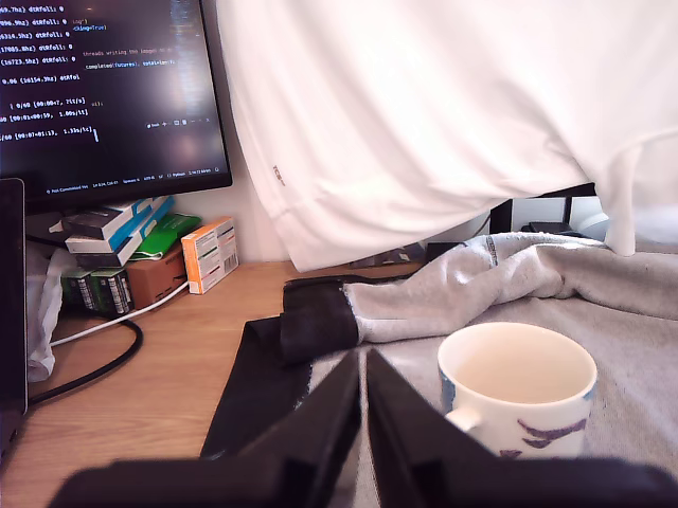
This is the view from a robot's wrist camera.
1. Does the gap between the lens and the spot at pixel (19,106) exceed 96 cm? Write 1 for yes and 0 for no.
0
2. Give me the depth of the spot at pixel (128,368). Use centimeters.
43.0 cm
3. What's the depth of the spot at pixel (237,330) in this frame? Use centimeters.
47.9 cm
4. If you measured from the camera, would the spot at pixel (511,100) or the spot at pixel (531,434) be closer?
the spot at pixel (531,434)
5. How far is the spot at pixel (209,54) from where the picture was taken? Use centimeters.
50.9 cm
